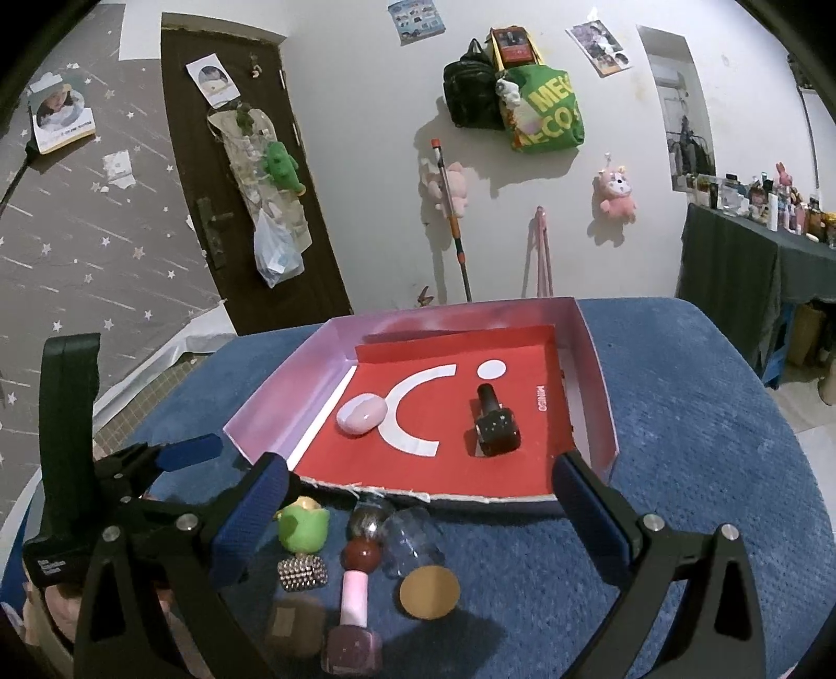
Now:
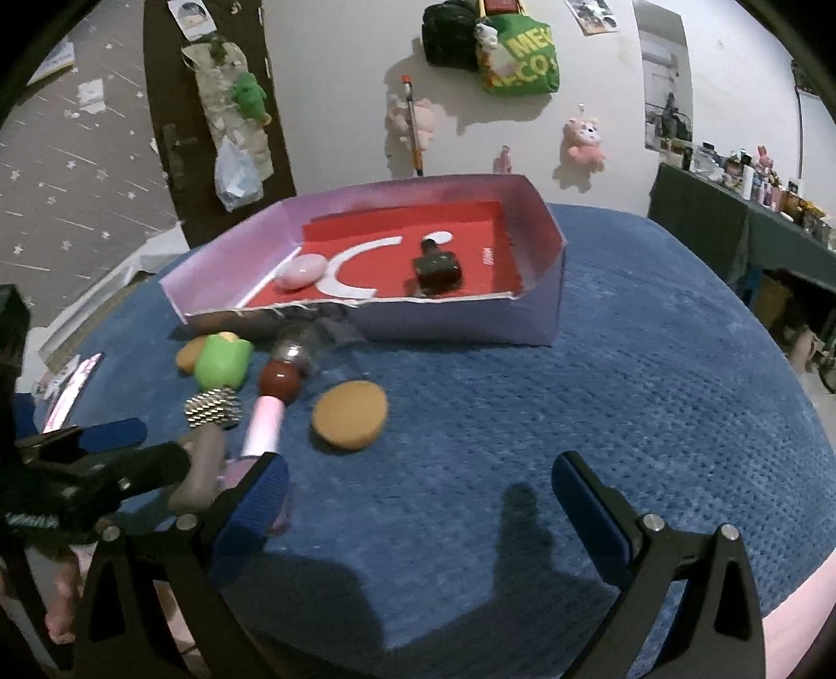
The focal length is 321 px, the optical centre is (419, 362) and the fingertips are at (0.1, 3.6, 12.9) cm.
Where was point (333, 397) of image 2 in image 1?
[412, 578]
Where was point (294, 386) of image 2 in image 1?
[376, 560]
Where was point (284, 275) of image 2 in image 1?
[347, 420]
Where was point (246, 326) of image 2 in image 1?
[321, 490]
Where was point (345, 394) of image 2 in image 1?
[423, 577]
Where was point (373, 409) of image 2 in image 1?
[448, 593]
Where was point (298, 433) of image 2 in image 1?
[383, 599]
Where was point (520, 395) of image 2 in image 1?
[566, 568]
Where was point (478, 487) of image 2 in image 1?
[528, 645]
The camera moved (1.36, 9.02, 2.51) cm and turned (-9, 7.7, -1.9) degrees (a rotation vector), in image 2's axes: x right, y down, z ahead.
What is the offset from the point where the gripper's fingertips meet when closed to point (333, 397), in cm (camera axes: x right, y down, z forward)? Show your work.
In image 1: (412, 578)
Lens distortion: too large to triangulate
Estimated depth: about 15.9 cm
Right of the camera: about -4.4 cm
Down from the camera: about 1.8 cm
Offset = (right, down, depth) - fingertips = (-4.4, 1.8, 15.9) - (0.1, 3.6, 12.9) = (-4.5, -1.8, 3.0) cm
Is that point where the fingertips would close? no
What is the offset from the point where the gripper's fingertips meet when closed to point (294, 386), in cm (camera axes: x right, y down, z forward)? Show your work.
In image 1: (376, 560)
Lens distortion: too large to triangulate
Estimated depth: about 17.6 cm
Right of the camera: about -7.2 cm
Down from the camera: about 1.4 cm
Offset = (right, down, depth) - fingertips = (-7.2, 1.4, 17.6) - (0.1, 3.6, 12.9) = (-7.3, -2.2, 4.7) cm
Is that point where the fingertips would close? no
